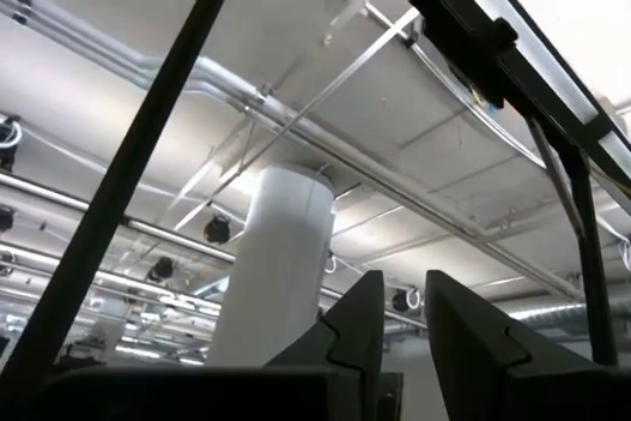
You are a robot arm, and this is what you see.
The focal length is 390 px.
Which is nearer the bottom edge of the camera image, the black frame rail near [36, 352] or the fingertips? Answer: The black frame rail near [36, 352]
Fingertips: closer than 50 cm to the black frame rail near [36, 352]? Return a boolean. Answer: True
